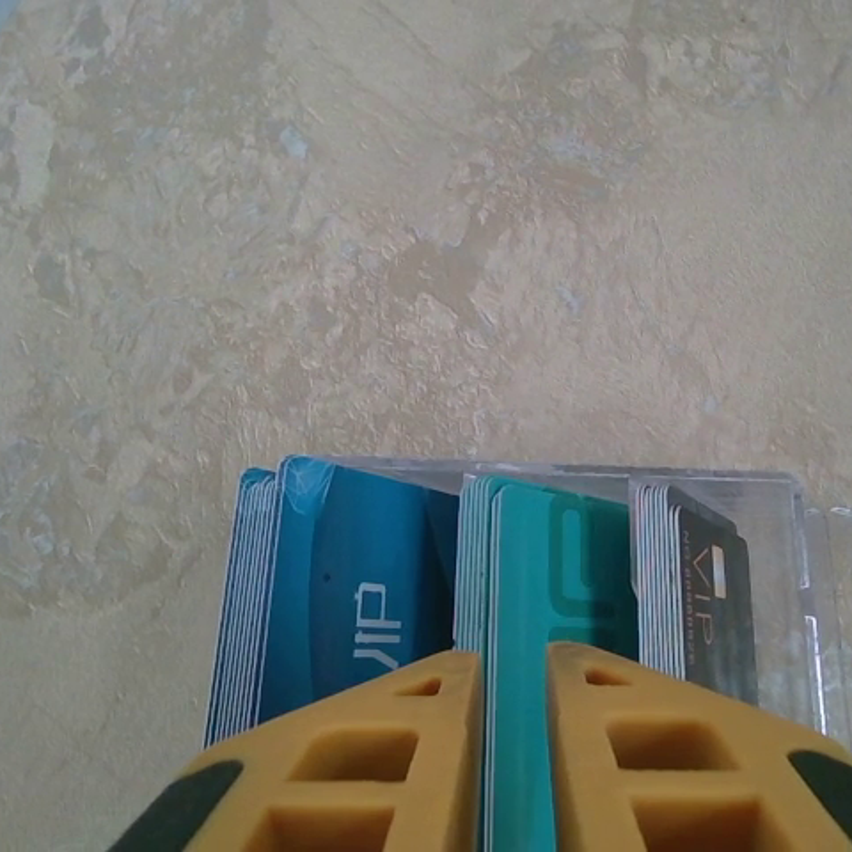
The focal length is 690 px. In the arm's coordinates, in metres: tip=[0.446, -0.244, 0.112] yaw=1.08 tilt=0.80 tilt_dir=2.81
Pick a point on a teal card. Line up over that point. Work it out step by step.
Teal card: pixel (563, 568)
Going straight down, the gripper lands at: (539, 670)
Offset right in the picture: about 0.004 m
Offset up in the picture: about 0.019 m
Picture right, in the arm's axes = (cos(yaw), sin(yaw)) = (cos(1.08), sin(1.08)) = (0.471, 0.882)
Picture up, in the arm's axes = (-sin(yaw), cos(yaw)) = (-0.882, 0.471)
Move = offset right * picture right + offset up * picture up = 0.004 * (0.471, 0.882) + 0.019 * (-0.882, 0.471) = (-0.015, 0.012) m
New position = tip + move = (0.446, -0.244) + (-0.015, 0.012) = (0.431, -0.232) m
Length of the move = sqrt((-0.015)^2 + 0.012^2) = 0.019 m
Already lined up (within 0.02 m)? 0.019 < 0.02, so yes
